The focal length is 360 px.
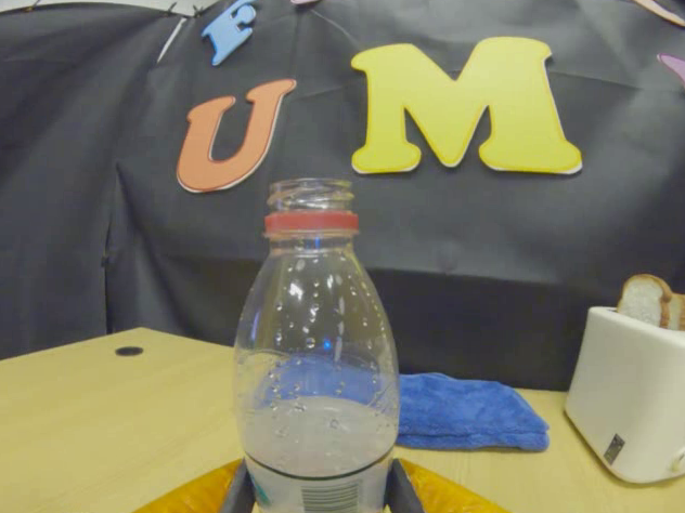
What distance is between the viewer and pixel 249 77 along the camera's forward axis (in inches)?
29.62

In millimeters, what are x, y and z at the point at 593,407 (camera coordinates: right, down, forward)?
(296, 179, 285)

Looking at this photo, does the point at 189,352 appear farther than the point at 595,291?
Yes

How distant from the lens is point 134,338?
2.246ft

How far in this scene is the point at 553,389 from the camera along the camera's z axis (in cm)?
43.5

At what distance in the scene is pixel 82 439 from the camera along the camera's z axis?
9.68 inches

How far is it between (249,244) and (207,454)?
45.7cm

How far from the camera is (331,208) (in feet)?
0.36

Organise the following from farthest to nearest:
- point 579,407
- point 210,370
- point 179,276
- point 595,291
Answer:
1. point 179,276
2. point 210,370
3. point 595,291
4. point 579,407

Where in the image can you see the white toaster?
(655, 391)

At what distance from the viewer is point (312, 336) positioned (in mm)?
97

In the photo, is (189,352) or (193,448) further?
(189,352)

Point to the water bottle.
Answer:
(315,391)

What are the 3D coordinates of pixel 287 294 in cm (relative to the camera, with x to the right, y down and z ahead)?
(-1.6, 1.3, 10.3)

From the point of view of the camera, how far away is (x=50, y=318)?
0.72m

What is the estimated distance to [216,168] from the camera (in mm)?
727

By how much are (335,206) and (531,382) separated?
506 millimetres

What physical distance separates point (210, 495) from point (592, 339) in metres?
0.44

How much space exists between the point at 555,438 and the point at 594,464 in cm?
7.3

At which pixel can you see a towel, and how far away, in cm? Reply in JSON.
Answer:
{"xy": [470, 412], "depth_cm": 35.1}
